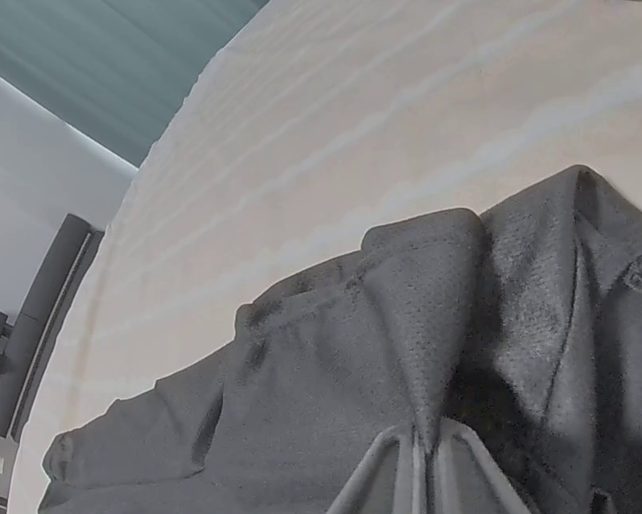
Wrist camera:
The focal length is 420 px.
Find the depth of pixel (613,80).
123 mm
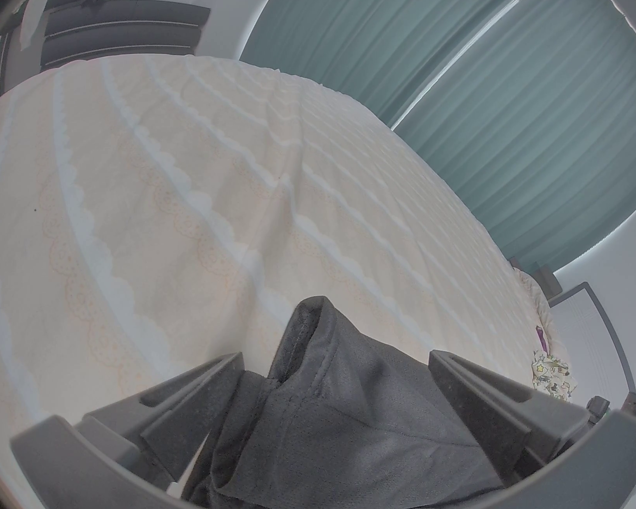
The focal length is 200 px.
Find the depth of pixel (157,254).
102 mm
